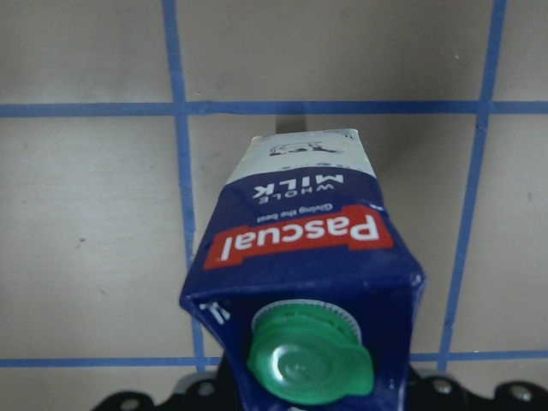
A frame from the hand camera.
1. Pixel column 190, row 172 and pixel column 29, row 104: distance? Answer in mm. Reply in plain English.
Pixel column 190, row 172 and pixel column 29, row 104 are 130 mm apart.
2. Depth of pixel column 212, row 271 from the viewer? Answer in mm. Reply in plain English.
The camera is separated from pixel column 212, row 271 by 120 mm.
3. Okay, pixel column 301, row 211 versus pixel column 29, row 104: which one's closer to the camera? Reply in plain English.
Of pixel column 301, row 211 and pixel column 29, row 104, the one in front from the camera's view is pixel column 301, row 211.
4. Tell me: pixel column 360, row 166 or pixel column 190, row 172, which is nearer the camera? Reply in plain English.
Of pixel column 360, row 166 and pixel column 190, row 172, the camera is closer to pixel column 360, row 166.
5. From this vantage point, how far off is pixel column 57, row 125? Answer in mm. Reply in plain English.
Pixel column 57, row 125 is at a depth of 308 mm.
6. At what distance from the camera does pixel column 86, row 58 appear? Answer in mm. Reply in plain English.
Looking through the camera, pixel column 86, row 58 is about 292 mm away.
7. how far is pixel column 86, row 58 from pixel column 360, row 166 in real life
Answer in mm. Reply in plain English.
Measured in 3D, the distance from pixel column 360, row 166 to pixel column 86, row 58 is 230 mm.
